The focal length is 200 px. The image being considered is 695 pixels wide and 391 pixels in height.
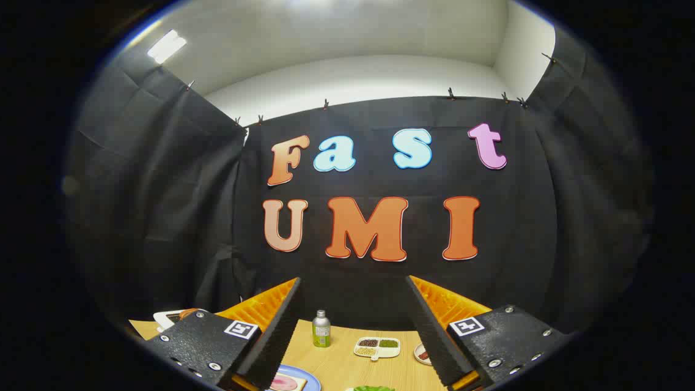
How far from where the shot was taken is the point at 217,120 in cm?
111.6

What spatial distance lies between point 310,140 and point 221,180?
680 mm

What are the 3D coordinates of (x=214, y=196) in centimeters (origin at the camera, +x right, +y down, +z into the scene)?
(-85.8, 0.2, 109.4)

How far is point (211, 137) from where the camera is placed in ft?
3.555

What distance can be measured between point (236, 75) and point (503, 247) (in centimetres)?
351.3

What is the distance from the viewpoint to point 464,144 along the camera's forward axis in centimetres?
82.7

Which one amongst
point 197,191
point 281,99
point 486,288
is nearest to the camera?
point 486,288

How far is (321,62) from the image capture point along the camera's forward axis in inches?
77.93

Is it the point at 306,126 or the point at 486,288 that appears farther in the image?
the point at 306,126

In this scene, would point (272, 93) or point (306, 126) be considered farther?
point (272, 93)

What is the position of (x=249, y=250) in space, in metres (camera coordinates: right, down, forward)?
(-0.614, 0.391, 1.107)

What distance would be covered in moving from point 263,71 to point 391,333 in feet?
10.864

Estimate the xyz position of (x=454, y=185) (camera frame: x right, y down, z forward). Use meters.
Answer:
(0.470, -0.051, 0.795)

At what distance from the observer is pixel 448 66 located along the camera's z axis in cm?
166.6

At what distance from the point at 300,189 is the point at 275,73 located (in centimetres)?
224.2

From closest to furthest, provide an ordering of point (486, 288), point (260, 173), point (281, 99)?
point (486, 288)
point (260, 173)
point (281, 99)

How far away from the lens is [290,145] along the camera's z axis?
118.4cm

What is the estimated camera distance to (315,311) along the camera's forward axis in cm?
84.4

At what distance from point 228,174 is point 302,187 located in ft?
2.062

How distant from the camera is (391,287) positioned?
764 millimetres

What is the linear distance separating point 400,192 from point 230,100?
273.9 cm

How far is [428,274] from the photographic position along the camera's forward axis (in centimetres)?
73.2

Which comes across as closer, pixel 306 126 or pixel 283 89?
pixel 306 126
